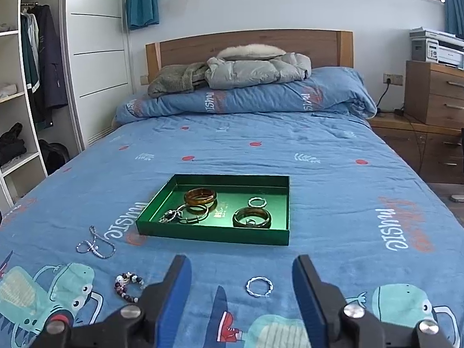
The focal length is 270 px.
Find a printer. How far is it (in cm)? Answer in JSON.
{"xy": [431, 45], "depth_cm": 122.1}
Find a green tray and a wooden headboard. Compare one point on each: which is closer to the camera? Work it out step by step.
Green tray: pixel (235, 189), depth ≈ 65.0 cm
Wooden headboard: pixel (328, 47), depth ≈ 158.8 cm
Comparison: 65.0 < 158.8
Answer: green tray
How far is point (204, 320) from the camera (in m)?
0.33
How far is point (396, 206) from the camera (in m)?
0.54
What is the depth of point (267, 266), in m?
0.41
